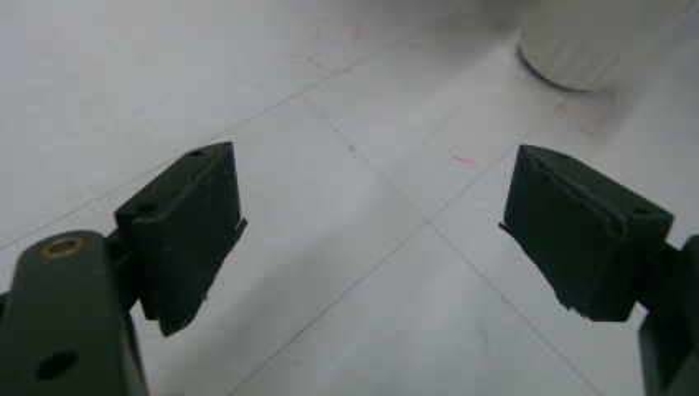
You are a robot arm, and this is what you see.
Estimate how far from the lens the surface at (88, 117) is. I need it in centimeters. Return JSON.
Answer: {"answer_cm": 16.0}
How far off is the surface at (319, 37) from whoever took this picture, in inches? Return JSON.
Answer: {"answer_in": 8.2}
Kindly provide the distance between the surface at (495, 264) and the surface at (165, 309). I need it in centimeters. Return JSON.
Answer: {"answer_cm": 12.8}
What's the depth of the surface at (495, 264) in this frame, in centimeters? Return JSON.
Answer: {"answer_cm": 15.3}
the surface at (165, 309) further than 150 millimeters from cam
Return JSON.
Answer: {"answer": false}
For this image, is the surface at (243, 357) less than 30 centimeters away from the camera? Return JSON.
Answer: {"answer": true}
